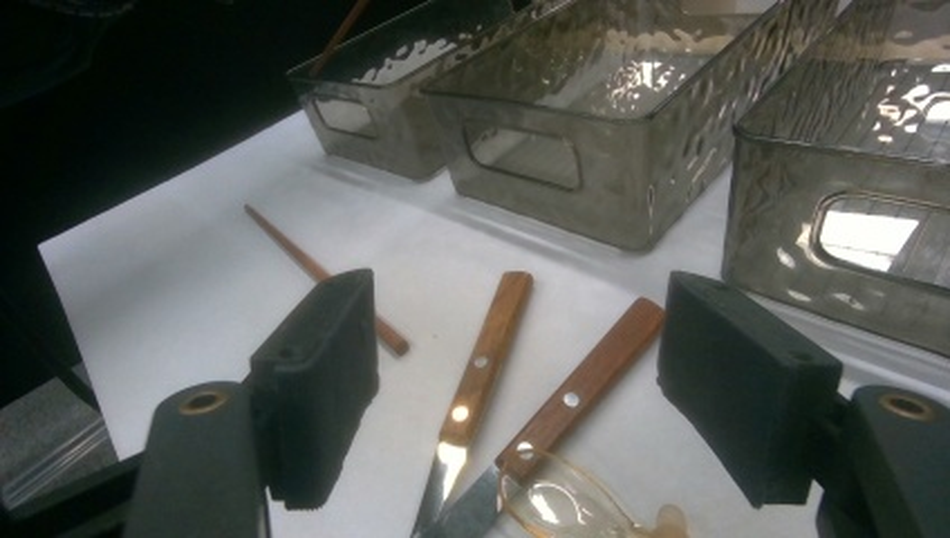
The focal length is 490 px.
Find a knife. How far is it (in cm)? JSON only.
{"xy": [572, 404], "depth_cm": 18.7}
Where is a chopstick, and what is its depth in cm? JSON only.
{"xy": [397, 344], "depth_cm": 24.1}
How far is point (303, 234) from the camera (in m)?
0.356
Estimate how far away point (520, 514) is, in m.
0.169
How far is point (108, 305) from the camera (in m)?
0.347
